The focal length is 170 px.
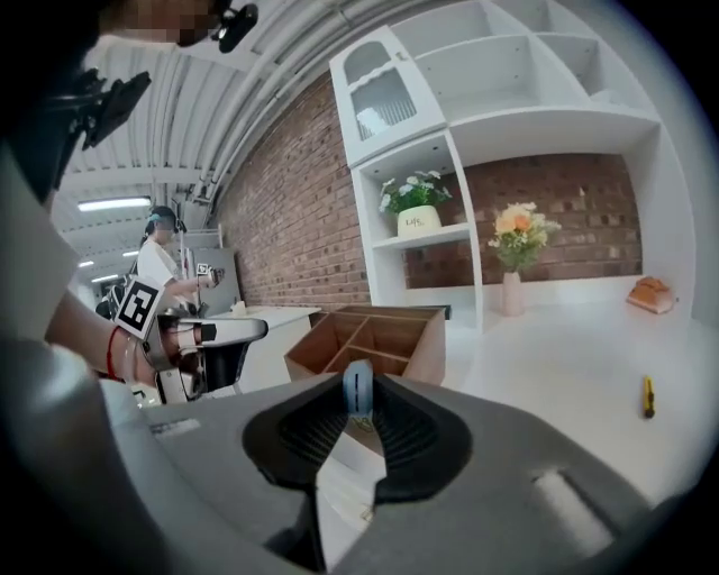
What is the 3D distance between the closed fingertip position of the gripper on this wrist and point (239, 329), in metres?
0.15

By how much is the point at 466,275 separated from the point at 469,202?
0.37 metres

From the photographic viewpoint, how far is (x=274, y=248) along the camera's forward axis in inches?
52.44

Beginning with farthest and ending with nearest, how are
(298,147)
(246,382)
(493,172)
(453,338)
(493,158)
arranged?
(298,147) > (246,382) > (493,172) > (493,158) > (453,338)

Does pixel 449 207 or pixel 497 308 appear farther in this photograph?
pixel 449 207

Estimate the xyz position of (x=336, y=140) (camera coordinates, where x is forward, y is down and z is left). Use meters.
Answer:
(0.817, -0.877, 0.143)

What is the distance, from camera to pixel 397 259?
1.944 ft

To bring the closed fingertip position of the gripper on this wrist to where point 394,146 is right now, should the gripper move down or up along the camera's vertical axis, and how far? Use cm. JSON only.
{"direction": "up", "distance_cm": 43.1}

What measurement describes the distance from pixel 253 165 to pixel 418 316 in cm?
217.2

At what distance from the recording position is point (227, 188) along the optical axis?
6.396 ft

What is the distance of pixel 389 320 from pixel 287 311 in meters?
1.07

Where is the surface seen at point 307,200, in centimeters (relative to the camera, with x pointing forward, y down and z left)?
(102.1, -58.0, 35.2)

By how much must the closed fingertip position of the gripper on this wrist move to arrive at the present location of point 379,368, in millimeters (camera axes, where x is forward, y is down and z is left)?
(78, 41, -29)

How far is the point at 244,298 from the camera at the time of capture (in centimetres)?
198.7

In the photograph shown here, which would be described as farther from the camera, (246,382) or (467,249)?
(246,382)

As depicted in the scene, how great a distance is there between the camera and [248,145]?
1.36 metres

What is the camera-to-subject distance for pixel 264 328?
200mm

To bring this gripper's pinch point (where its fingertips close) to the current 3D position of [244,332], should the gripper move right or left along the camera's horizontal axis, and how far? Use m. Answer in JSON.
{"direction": "left", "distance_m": 0.134}

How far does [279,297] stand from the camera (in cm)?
141.9

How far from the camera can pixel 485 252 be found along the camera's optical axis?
54.8 cm

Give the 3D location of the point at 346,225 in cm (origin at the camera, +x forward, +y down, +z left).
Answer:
(88.5, -34.2, 7.5)

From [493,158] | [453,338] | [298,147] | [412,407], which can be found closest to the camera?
[412,407]

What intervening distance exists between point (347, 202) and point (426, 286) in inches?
23.48

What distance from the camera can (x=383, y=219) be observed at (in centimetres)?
52.6

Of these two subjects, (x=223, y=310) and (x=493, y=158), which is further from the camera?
(x=223, y=310)

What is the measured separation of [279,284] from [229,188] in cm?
193.8

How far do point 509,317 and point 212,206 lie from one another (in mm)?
3909
